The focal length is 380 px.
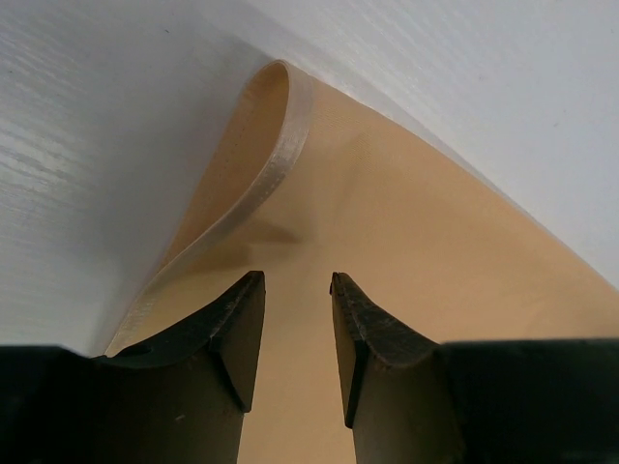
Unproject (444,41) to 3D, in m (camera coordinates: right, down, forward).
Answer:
(0.051, -0.076, 0.144)

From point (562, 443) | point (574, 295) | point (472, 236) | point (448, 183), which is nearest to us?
point (562, 443)

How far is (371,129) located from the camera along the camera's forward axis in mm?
147

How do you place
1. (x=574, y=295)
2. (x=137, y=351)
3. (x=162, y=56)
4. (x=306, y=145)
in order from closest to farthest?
1. (x=137, y=351)
2. (x=162, y=56)
3. (x=306, y=145)
4. (x=574, y=295)

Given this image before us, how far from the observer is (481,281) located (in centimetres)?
22.3

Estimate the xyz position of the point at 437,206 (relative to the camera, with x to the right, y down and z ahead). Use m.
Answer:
(0.060, -0.015, 0.180)

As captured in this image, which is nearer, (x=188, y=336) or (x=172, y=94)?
(x=188, y=336)

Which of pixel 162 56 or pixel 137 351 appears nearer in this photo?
pixel 137 351

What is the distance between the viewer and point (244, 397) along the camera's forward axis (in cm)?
10.9

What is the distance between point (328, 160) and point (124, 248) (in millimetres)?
83

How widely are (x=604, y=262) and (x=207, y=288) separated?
281 millimetres

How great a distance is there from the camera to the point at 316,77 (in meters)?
0.134

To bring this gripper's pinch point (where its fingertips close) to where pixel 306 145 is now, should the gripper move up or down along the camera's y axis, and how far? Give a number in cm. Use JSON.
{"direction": "up", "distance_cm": 5.0}

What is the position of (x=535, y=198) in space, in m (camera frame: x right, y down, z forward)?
(0.124, -0.022, 0.209)

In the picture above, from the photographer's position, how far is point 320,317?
0.188m

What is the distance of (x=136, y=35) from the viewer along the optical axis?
0.109 m

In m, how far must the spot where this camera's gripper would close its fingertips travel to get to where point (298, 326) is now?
0.044

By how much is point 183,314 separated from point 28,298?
5.4cm

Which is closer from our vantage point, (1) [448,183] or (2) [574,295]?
(1) [448,183]

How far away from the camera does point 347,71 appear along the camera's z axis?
13.6 centimetres

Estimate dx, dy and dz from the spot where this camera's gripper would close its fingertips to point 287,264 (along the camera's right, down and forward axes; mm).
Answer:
(-5, -5, 14)

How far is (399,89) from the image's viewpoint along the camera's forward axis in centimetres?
14.7

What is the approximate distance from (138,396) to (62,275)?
109mm

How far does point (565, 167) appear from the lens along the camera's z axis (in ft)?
0.675

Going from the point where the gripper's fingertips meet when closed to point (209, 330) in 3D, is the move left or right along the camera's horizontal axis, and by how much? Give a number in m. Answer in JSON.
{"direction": "left", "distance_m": 0.018}

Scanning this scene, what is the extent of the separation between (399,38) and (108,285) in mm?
142

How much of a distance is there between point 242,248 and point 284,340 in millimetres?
60
